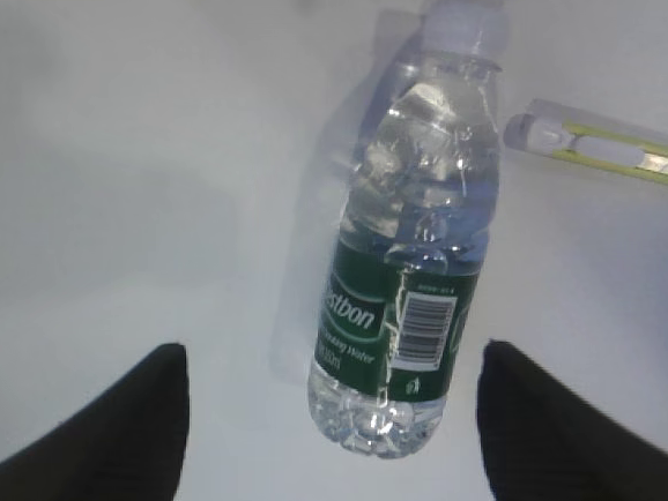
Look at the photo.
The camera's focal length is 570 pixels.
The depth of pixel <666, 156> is 24.3 cm.
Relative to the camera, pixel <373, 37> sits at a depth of 25.0 cm.
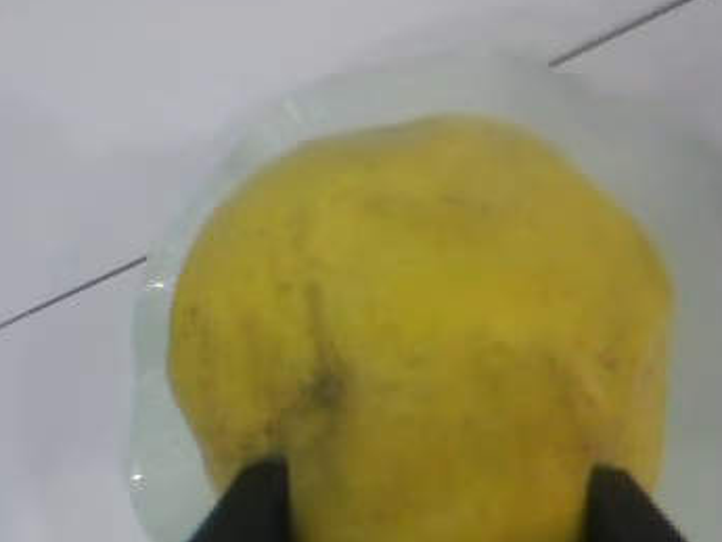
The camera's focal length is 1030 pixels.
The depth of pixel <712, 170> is 35.4 cm.
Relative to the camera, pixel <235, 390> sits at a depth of 12.6 cm.
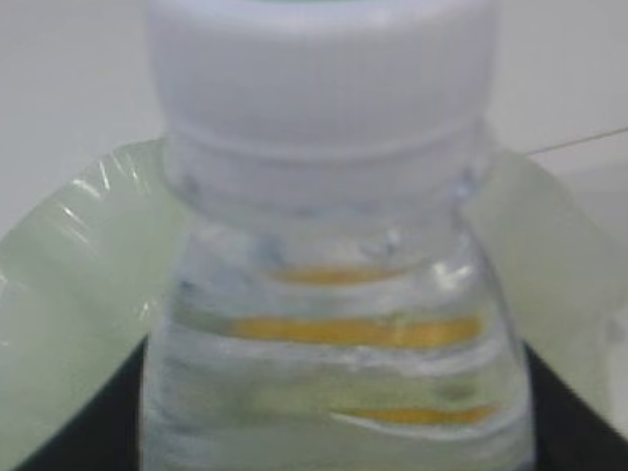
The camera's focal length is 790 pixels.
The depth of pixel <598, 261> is 26.0 cm.
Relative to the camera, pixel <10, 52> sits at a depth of 54.9 cm.
